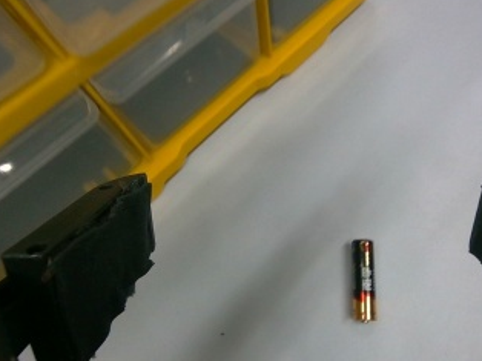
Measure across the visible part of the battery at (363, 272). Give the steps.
Actual size ≈ 4.8 cm
Edges: (362, 240), (365, 321)
Size in pixels = sqrt((365 - 362)^2 + (321 - 240)^2) = 81 px
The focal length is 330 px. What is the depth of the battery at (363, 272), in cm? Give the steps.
Distance from the camera = focal length * actual size / size in pixels = 330 * 4.8 / 81 = 19.6 cm
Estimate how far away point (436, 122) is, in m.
0.263
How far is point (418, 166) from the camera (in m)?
0.248
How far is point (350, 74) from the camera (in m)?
0.284
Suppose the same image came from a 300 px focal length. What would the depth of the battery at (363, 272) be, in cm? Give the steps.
Distance from the camera = focal length * actual size / size in pixels = 300 * 4.8 / 81 = 17.8 cm
